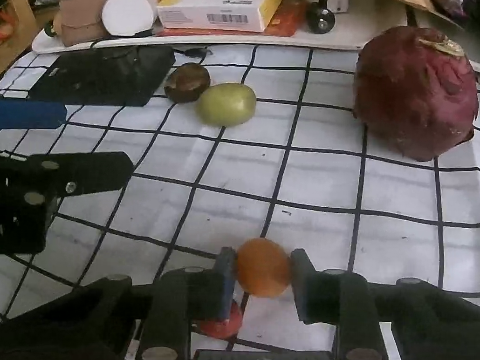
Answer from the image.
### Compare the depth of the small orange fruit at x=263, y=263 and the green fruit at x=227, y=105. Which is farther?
the green fruit

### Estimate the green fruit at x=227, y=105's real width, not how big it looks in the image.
~3.9 centimeters

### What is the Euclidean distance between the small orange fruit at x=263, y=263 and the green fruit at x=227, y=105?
~11.4 centimeters

